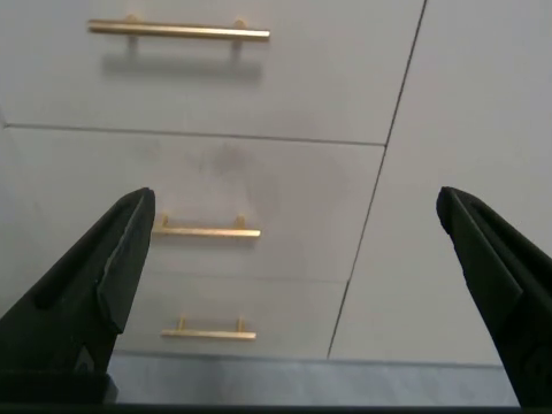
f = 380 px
Distance of the spot at pixel (x=398, y=32) from the lens (millimetres)? -> 355 millimeters.
Let me know the depth of the spot at pixel (x=340, y=109). (Unit: millimetres) -> 404 millimeters.
How far from the camera would you say the spot at pixel (x=369, y=182) is (millimetres)? -> 469 millimeters.
Need to know if the spot at pixel (x=393, y=189) is further from the camera than the spot at pixel (x=201, y=367). -> No.
Which object has the greater depth, the spot at pixel (x=176, y=161) or the spot at pixel (x=59, y=97)? -> The spot at pixel (x=176, y=161).
Judging from the image, how far is the spot at pixel (x=393, y=189) from the spot at pixel (x=176, y=161) (millimetres)? -> 271 millimeters.
